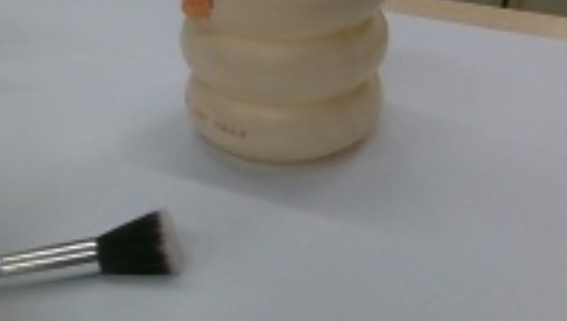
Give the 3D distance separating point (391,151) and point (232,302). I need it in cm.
I get 12.5 centimeters.

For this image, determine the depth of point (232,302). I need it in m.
About 0.231 meters from the camera.

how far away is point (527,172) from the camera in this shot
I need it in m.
It's about 0.302 meters away.

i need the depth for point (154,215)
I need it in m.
Around 0.243 meters.

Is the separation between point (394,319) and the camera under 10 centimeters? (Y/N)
N

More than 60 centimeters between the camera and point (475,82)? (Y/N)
N

